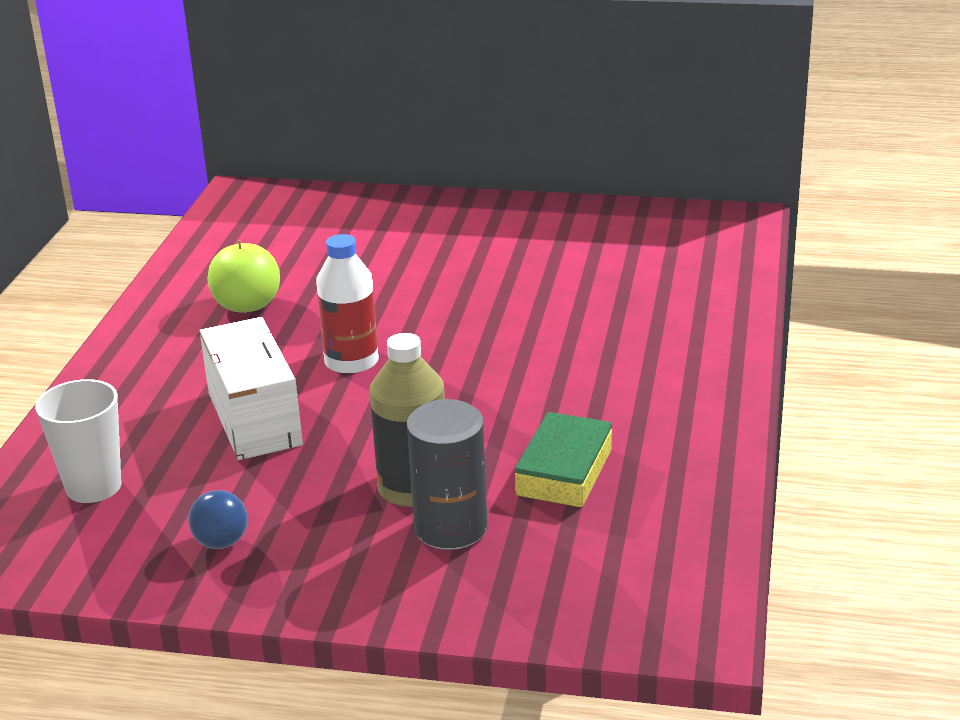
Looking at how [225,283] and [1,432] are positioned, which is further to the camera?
[1,432]

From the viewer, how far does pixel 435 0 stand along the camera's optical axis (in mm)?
1925

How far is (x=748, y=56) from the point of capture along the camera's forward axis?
1887mm

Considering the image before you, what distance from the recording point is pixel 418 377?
1409 mm

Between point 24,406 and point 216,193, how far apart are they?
0.932 meters

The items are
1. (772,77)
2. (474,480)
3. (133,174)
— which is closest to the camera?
(474,480)

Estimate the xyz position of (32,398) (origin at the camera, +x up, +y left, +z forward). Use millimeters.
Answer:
(-69, 802, 2832)

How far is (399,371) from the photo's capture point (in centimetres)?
140.6

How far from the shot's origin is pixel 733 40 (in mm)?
1880

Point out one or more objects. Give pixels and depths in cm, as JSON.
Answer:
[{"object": "sponge", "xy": [563, 459], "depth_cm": 146.1}, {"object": "cup", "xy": [83, 440], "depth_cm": 143.9}]

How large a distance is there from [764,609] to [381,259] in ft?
2.441

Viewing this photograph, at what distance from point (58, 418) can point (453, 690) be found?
2.803ft

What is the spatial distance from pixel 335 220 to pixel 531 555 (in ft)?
2.359

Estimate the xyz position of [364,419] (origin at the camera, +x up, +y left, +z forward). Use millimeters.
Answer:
(-60, 116, 1589)

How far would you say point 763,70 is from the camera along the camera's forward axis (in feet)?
6.208

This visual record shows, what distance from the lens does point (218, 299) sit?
1.761 m

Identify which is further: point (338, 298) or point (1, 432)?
point (1, 432)

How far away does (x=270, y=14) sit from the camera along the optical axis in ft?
6.480
